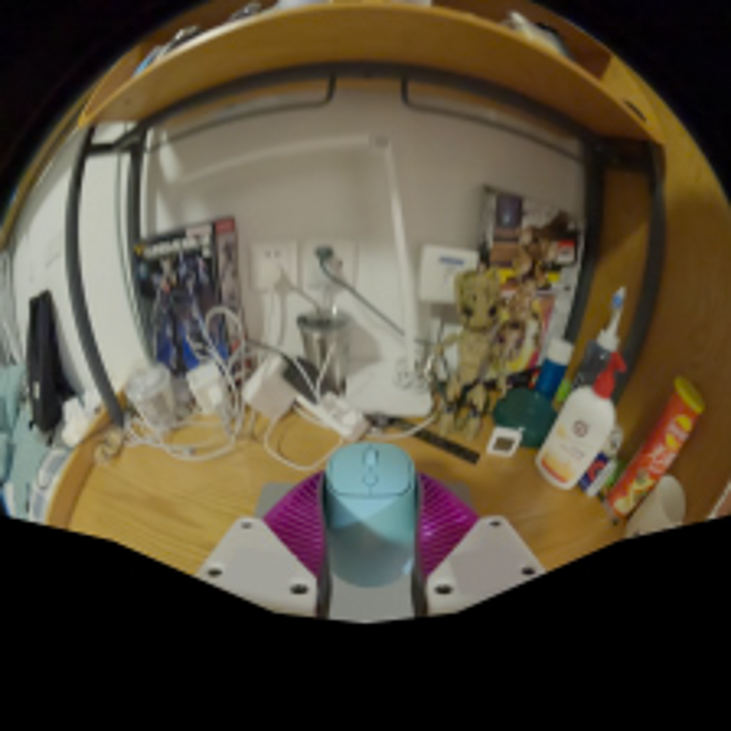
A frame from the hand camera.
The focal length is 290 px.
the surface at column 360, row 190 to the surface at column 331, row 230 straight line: 82 mm.
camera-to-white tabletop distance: Not in frame.
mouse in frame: 1.
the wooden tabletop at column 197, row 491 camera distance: 300 mm.
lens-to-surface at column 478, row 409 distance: 394 mm.
